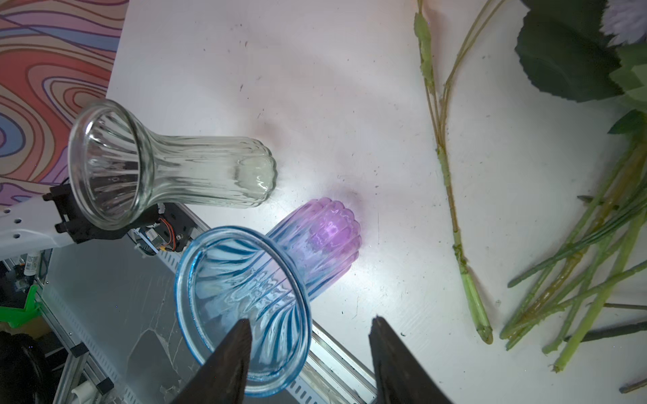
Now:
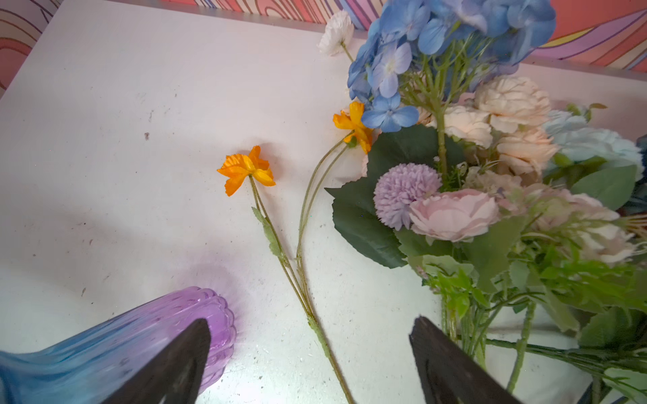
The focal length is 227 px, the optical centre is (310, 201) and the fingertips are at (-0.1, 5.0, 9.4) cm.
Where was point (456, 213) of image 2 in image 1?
out of view
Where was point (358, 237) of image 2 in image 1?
[544, 62]
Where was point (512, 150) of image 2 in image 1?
out of view
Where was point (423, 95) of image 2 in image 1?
out of view
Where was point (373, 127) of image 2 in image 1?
out of view
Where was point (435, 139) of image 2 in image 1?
out of view
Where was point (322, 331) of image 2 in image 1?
[446, 164]
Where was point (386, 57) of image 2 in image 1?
out of view
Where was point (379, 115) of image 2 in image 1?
out of view
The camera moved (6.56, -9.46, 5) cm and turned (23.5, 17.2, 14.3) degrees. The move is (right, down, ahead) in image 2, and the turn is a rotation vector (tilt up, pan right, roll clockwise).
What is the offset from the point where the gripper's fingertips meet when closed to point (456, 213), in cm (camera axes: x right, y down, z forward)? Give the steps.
Match in image 1: out of view, so can't triangulate
Depth ≈ 16.5 cm
Right of the camera = (x − centre x) × depth / focal length = (456 − 310) × 16.5 / 227 = 10.6 cm
Down from the camera = (y − centre y) × depth / focal length = (213 − 201) × 16.5 / 227 = 0.9 cm
From the fingertips = (right, down, depth) − fingertips = (10.6, 0.9, 16.5) − (-0.1, 5.0, 9.4) = (10.7, -4.1, 7.1) cm
Between the fingers? no
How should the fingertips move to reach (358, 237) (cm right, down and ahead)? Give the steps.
Match in image 1: (544, 62)
Lens distortion: small, but non-square pixels can throw off triangulation
Depth ≈ 25.2 cm
Right of the camera ≈ 5.3 cm
Down from the camera ≈ 3.8 cm
From the fingertips = (right, down, depth) − fingertips = (5.3, 3.8, 25.2) − (-0.1, 5.0, 9.4) = (5.4, -1.2, 15.8) cm
Between the fingers? no
